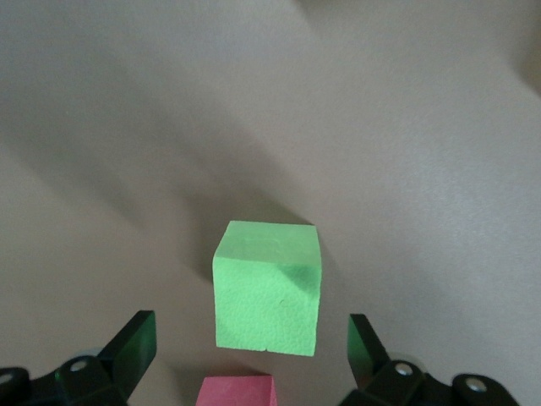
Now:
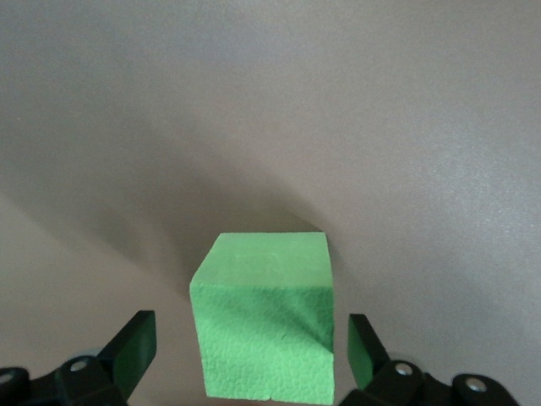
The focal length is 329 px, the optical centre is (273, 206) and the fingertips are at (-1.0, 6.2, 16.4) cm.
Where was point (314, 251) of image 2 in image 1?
[307, 240]
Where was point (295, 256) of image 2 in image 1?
[292, 242]
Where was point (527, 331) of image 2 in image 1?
[465, 314]
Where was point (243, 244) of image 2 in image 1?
[251, 231]
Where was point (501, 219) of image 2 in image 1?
[452, 225]
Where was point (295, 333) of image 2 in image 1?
[290, 299]
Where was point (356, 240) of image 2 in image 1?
[339, 234]
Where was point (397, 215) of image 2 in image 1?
[373, 216]
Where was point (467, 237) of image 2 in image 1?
[426, 237]
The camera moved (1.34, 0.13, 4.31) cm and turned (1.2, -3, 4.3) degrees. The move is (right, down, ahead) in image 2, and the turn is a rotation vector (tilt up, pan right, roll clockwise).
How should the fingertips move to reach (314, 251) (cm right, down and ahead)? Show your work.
Same point in image 1: (307, 240)
Lens distortion: small
Without the rotation = (307, 240) rotated by (-1.2, 3, -4.3) degrees = (327, 244)
Shift in x = 327 - 314 = 13 px
Pixels from centre = 327 - 273 = 54 px
Depth = (focal length × move right - pixels from centre × move ahead) / shift = (329 × 1.34 - 54 × 4.31) / 13 = (440.86 - 232.74) / 13 = 208.12 / 13 = 16.0 cm
Right of the camera = (x - centre x) × depth / focal length = (314 - 273) × 16.0 / 329 = 2.0 cm
Down from the camera = (y - centre y) × depth / focal length = (251 - 206) × 16.0 / 329 = 2.2 cm
From the fingertips = (right, down, depth) - fingertips = (2.0, 2.2, 16.0) - (-1.0, 6.2, 16.4) = (3.0, -4.0, -0.4) cm
Would closing now pinch that exact spot? no
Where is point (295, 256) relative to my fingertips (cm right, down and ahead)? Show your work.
Same point in image 1: (292, 242)
Lens distortion: small
Without the rotation = (292, 242) rotated by (-1.2, 3, -4.3) degrees = (312, 247)
Shift in x = 312 - 295 = 17 px
Pixels from centre = 312 - 273 = 39 px
Depth = (focal length × move right - pixels from centre × move ahead) / shift = (329 × 1.34 - 39 × 4.31) / 17 = (440.86 - 168.09) / 17 = 272.77 / 17 = 16.0 cm
Right of the camera = (x - centre x) × depth / focal length = (295 - 273) × 16.0 / 329 = 1.1 cm
Down from the camera = (y - centre y) × depth / focal length = (256 - 206) × 16.0 / 329 = 2.4 cm
From the fingertips = (right, down, depth) - fingertips = (1.1, 2.4, 16.0) - (-1.0, 6.2, 16.4) = (2.1, -3.8, -0.4) cm
Would closing now pinch that exact spot? no
